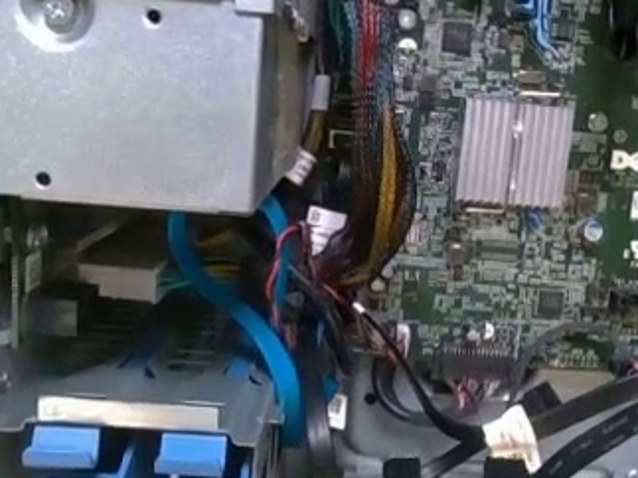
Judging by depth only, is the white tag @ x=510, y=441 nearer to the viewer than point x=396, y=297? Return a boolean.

true

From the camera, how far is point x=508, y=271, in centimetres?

32.2 cm

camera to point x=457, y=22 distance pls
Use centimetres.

30.1 cm

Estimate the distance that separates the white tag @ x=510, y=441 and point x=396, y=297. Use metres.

0.122 m

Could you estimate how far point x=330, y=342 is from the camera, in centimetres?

25.5 cm

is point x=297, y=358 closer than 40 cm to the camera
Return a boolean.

true

